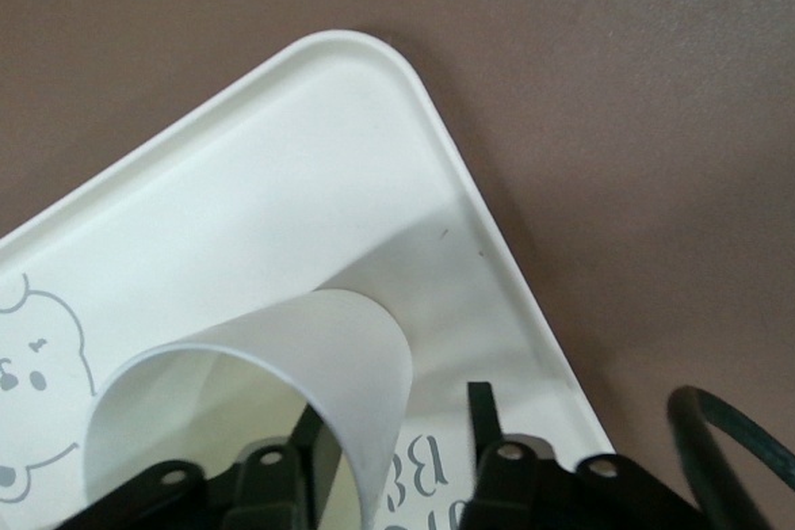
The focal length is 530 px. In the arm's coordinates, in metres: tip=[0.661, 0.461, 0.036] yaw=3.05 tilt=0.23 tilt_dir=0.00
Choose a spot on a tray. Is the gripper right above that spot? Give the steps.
Tray: pixel (317, 175)
Where the gripper would land: (402, 408)
Gap right in the picture: about -0.041 m
Gap up in the picture: about 0.072 m
Picture right, in the arm's axes = (cos(yaw), sin(yaw)) = (cos(3.05), sin(3.05)) = (-0.996, 0.091)
Picture up, in the arm's axes = (-sin(yaw), cos(yaw)) = (-0.091, -0.996)
Move = gap right * picture right + gap up * picture up = -0.041 * (-0.996, 0.091) + 0.072 * (-0.091, -0.996) = (0.034, -0.075) m
New position = tip + move = (0.661, 0.461) + (0.034, -0.075) = (0.695, 0.386) m
Distance to move = sqrt(0.034^2 + (-0.075)^2) = 0.082 m
Lined up (within 0.02 m)? 0.082 >= 0.02, so no
